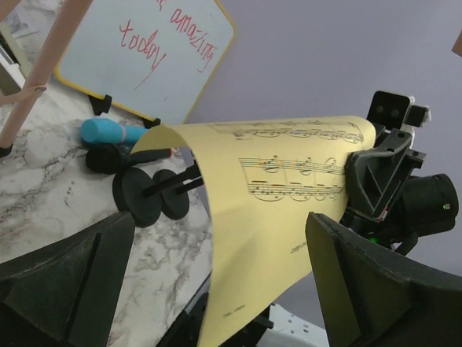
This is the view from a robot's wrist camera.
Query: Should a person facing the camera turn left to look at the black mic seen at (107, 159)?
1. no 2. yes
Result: 1
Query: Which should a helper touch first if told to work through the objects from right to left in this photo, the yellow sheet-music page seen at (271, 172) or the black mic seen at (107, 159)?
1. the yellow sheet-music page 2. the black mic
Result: 1
